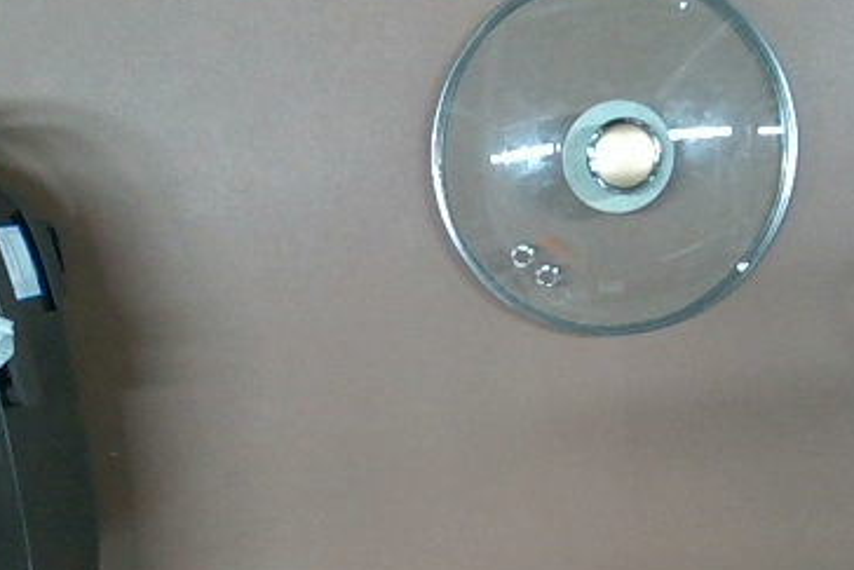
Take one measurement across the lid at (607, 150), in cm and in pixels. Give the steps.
Physical size ≈ 24.1 cm
Edge pixels: (432, 150), (794, 150)
Apparent size = 794 - 432 = 362 px
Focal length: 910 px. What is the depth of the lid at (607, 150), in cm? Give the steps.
Distance = focal length · physical size / apparent size = 910 · 24.1 / 362 = 60.6 cm
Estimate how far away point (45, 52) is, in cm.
60.0
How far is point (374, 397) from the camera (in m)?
0.642
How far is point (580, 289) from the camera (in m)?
0.625
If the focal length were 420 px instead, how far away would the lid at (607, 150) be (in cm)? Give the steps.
Distance = focal length · physical size / apparent size = 420 · 24.1 / 362 = 28.0 cm
